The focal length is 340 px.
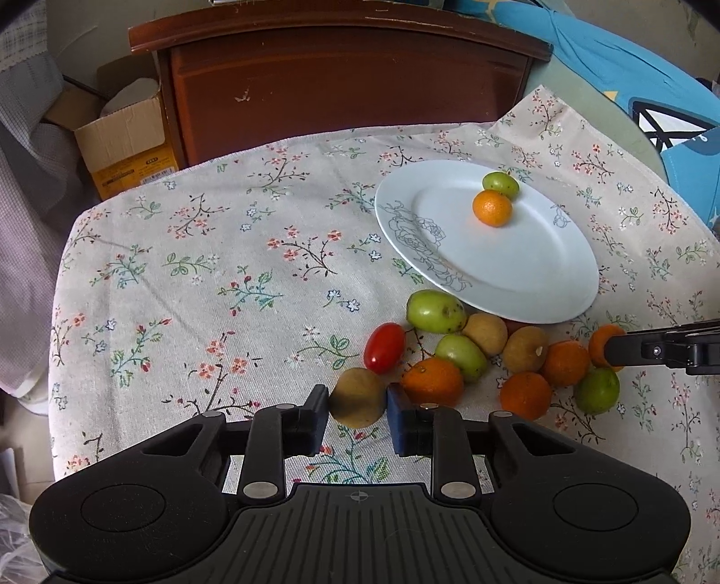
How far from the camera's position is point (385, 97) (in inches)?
13.17

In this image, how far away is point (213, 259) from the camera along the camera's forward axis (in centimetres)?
23.3

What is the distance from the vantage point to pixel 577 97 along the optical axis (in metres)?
0.33

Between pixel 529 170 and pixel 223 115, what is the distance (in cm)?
36.3

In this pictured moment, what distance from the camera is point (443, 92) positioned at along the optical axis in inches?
13.96

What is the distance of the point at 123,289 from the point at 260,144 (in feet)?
0.66

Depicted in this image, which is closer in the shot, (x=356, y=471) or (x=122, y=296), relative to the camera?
(x=356, y=471)

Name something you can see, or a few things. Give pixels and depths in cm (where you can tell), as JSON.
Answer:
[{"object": "red tomato", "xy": [384, 347], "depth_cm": 18.2}, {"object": "white plate", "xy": [531, 274], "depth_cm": 24.5}, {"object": "brown fruit", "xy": [357, 403], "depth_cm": 14.0}, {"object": "blue cushion", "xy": [653, 88]}, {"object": "dark wooden cabinet", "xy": [341, 84], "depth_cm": 30.2}, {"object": "cardboard box", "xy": [124, 143], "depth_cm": 32.9}]

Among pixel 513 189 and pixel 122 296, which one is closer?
pixel 122 296

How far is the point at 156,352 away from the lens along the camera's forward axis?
17.9 cm

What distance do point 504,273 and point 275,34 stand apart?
0.29m

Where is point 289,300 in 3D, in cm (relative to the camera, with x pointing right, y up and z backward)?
(-4.6, -0.5, -21.5)

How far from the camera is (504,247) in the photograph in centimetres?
26.2

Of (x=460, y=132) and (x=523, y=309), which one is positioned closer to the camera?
(x=523, y=309)

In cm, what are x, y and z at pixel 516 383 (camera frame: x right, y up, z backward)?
(8.6, -4.9, -16.6)

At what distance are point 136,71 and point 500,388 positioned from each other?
73.2 cm

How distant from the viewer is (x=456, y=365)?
176mm

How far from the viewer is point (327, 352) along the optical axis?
7.68 inches
